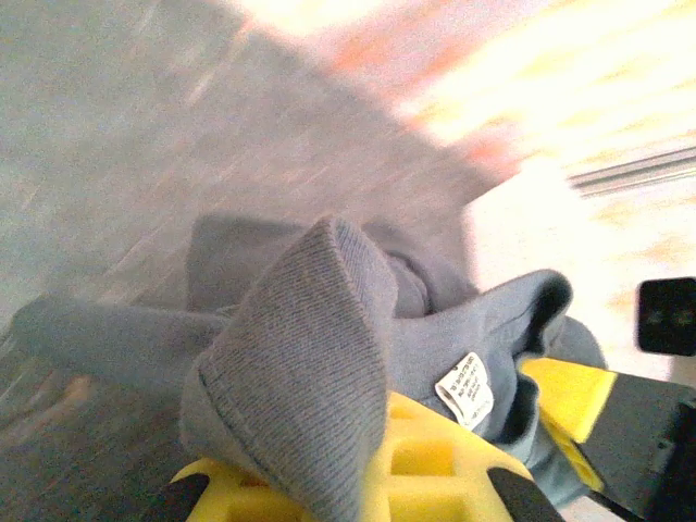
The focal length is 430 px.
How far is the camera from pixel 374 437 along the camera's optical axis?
0.061m

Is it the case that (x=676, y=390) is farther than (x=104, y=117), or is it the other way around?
(x=104, y=117)

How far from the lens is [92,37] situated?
0.801ft

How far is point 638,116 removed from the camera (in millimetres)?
526

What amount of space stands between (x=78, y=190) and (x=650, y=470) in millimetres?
307

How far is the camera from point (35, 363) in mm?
201

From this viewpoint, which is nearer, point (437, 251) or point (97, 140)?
point (97, 140)

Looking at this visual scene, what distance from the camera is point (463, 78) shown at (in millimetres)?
444

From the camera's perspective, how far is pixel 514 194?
1.751 ft

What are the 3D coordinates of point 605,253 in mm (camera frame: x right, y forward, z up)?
(424, 685, 13)

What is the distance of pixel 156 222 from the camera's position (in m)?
0.257

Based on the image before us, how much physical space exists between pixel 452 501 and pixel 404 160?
0.468 m

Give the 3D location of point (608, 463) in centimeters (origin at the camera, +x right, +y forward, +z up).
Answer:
(11.3, 18.1, -8.6)

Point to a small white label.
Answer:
[465,389]

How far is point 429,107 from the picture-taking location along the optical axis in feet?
1.615

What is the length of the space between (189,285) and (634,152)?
0.661 m

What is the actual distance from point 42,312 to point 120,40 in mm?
168

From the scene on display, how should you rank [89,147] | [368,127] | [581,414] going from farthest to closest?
[368,127] → [89,147] → [581,414]
